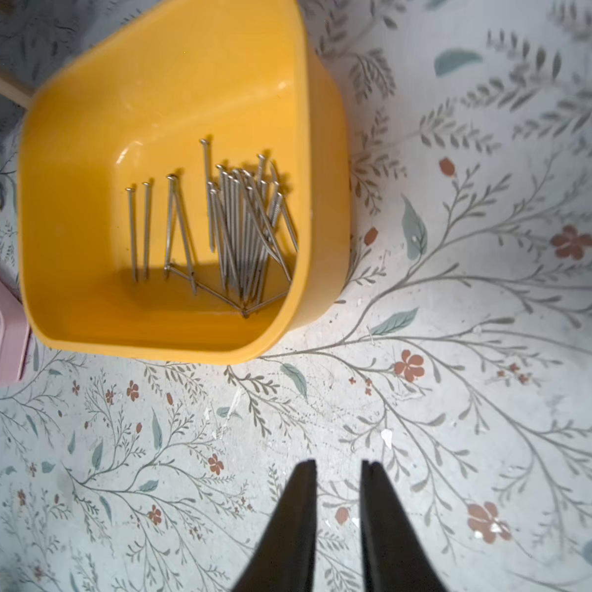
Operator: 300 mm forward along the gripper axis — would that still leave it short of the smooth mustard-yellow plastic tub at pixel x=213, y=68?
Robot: no
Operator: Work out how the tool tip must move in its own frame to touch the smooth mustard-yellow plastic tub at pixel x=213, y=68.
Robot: left by 8.1 cm, up by 11.0 cm, forward by 17.4 cm
